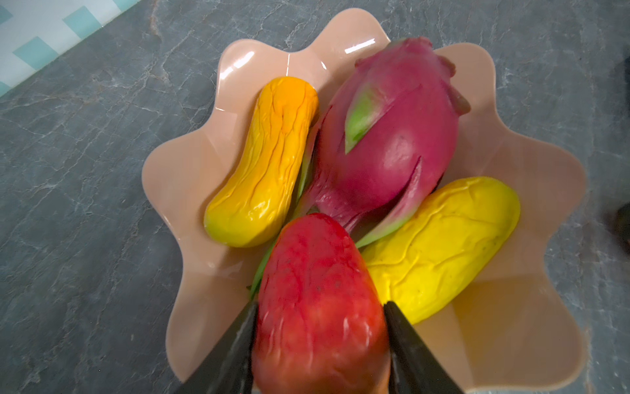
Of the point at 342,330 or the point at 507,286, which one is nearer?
the point at 342,330

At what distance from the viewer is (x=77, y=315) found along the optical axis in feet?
0.539

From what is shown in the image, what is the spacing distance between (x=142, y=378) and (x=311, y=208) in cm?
16.2

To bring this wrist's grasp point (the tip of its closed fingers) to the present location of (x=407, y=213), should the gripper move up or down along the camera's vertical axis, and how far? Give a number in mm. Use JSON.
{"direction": "up", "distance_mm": 39}

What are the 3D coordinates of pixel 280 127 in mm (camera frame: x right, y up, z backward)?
(-25, 39, -146)

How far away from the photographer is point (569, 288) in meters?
0.175

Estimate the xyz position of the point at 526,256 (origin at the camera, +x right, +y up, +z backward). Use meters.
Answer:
(0.127, -0.038, -0.135)

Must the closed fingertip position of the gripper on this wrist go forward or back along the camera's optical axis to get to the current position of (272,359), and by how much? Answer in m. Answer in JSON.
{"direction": "back", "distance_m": 0.019}

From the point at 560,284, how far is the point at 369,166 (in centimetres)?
19.2

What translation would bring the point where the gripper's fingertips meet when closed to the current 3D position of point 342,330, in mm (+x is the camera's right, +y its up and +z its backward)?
(9, 5, 16)

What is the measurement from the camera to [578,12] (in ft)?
0.921

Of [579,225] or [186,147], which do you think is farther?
[579,225]

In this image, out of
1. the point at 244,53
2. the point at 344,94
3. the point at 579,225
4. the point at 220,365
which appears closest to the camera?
the point at 220,365

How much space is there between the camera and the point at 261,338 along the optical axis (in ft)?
0.267

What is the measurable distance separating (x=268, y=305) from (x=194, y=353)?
5.0 centimetres

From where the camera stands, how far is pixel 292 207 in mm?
150

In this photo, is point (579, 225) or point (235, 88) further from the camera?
point (579, 225)

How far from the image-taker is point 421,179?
0.122 meters

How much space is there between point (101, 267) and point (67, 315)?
0.035 m

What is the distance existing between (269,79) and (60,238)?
0.694ft

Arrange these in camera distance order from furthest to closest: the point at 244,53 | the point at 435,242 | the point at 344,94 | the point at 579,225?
1. the point at 579,225
2. the point at 244,53
3. the point at 344,94
4. the point at 435,242

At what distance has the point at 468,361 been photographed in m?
0.117

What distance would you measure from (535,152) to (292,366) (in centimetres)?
18.5

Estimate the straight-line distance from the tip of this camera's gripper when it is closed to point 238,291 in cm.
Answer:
6.3

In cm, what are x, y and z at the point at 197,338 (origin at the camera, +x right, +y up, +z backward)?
(-5.9, -6.7, -10.7)

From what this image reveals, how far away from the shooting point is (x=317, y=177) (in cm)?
14.8

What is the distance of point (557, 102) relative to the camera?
0.768 feet
